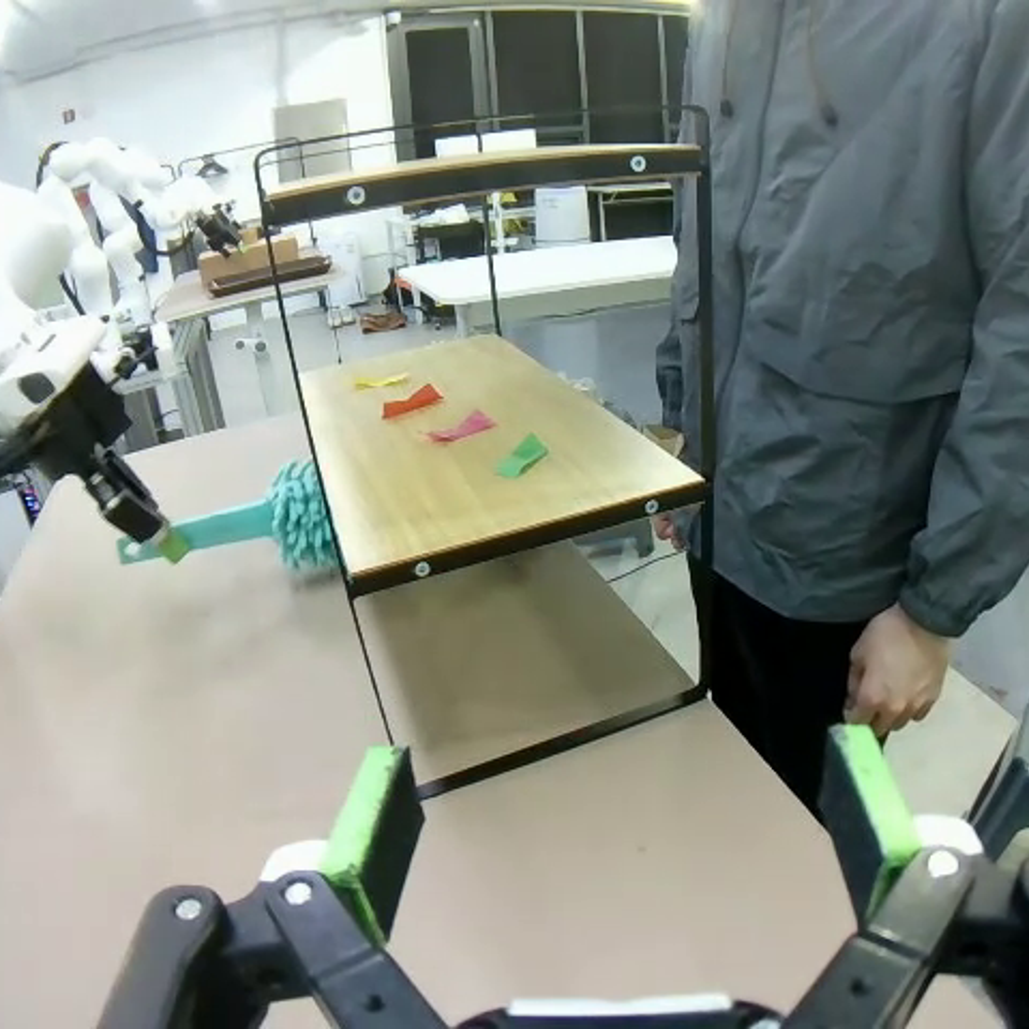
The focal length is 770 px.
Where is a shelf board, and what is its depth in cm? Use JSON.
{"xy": [423, 509], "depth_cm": 42.7}
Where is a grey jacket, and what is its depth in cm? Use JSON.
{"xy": [922, 159], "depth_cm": 41.7}
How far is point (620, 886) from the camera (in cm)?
38.6
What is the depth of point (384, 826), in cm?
11.9
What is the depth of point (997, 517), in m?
0.44
